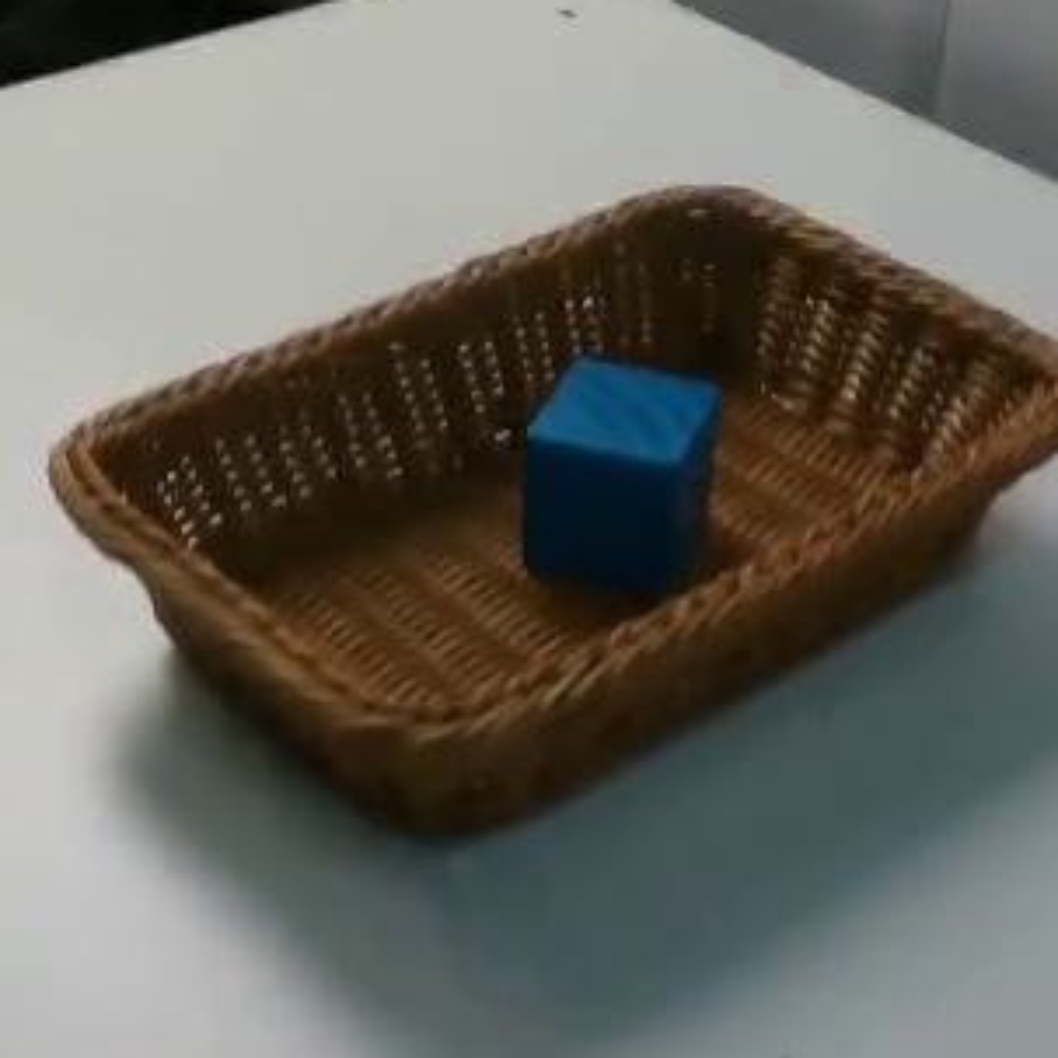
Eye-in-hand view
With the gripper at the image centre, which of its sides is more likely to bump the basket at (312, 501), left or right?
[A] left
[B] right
A
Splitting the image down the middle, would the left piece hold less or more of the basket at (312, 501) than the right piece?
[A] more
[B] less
A
